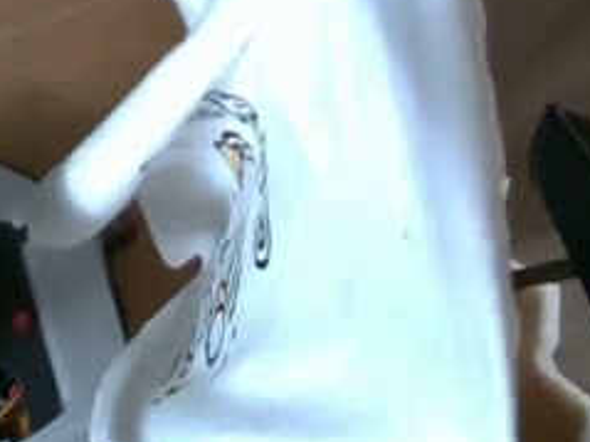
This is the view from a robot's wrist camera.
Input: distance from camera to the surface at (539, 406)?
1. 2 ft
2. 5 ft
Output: 2
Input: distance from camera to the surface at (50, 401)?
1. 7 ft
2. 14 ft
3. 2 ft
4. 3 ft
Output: 4
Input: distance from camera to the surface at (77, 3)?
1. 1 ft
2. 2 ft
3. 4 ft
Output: 3
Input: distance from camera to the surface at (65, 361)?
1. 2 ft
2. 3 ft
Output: 2
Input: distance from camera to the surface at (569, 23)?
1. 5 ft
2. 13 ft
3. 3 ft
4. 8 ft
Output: 3
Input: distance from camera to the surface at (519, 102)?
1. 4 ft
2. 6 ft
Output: 1
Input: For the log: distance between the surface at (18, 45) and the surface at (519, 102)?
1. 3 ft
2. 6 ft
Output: 1
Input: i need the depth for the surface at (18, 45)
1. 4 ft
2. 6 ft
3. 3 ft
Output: 1
